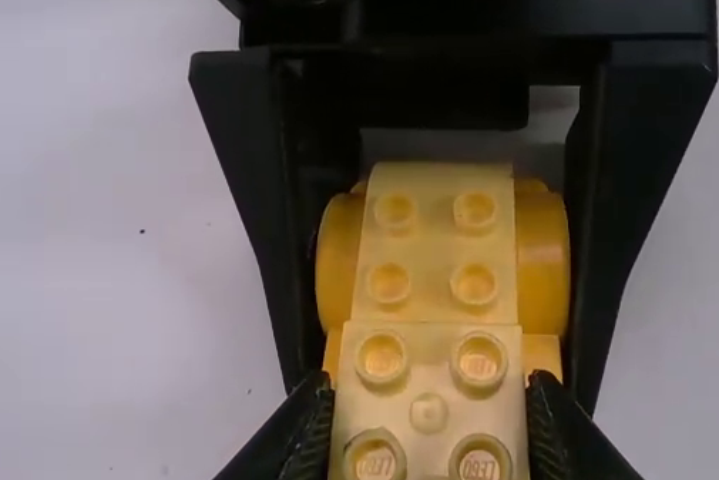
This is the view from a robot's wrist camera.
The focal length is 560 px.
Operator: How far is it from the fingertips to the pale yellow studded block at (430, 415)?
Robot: Close to 8 mm.
